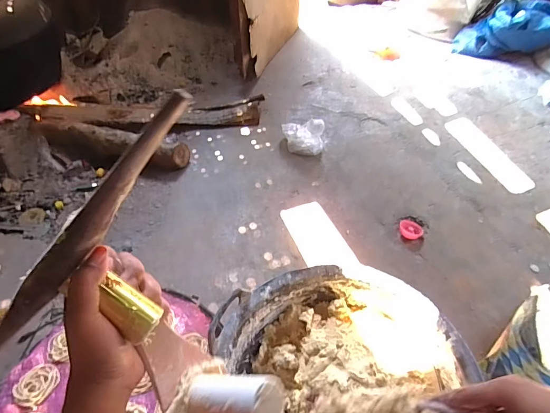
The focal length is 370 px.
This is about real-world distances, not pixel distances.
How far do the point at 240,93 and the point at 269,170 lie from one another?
520mm

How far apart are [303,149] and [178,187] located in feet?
1.417

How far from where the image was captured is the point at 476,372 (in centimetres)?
59.4

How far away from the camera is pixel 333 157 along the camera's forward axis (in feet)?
4.137

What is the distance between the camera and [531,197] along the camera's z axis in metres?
1.099

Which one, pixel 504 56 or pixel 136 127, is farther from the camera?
pixel 504 56

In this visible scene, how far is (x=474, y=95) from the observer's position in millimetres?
1487

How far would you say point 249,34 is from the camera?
1444 millimetres

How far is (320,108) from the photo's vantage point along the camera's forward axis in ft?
4.832

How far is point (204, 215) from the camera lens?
108.9 cm

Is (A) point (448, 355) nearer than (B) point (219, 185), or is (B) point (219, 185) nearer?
(A) point (448, 355)

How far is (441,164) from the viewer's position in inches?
48.04

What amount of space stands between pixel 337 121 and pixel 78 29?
1321 mm

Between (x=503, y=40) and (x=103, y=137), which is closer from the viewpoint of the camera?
(x=103, y=137)

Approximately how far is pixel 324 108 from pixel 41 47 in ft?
3.283

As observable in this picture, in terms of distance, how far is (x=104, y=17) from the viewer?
161.3 cm

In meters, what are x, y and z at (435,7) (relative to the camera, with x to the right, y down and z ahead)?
(0.771, -0.959, 1.793)

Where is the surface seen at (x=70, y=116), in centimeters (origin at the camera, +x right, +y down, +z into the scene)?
(-75.3, -33.1, 137.1)

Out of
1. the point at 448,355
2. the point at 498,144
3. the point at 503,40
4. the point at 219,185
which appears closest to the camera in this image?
the point at 448,355

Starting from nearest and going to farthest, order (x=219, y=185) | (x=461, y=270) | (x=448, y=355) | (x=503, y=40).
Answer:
(x=448, y=355)
(x=461, y=270)
(x=219, y=185)
(x=503, y=40)

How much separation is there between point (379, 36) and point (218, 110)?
1.124 metres

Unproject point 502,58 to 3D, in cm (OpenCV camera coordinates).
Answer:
(99.5, -64.7, 162.7)

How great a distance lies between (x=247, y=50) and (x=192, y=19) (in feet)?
1.832
